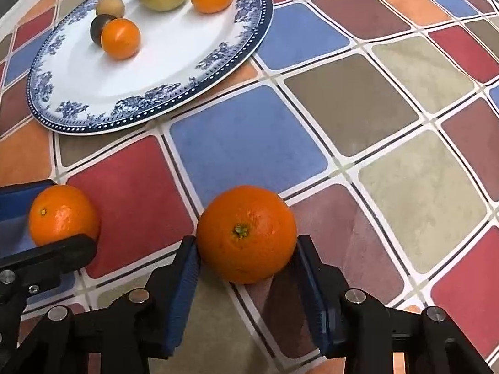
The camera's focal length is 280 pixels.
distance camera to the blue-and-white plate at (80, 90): 18 centimeters
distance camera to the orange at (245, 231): 10 centimeters
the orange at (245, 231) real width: 4 centimeters
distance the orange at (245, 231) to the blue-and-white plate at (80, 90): 17 centimeters
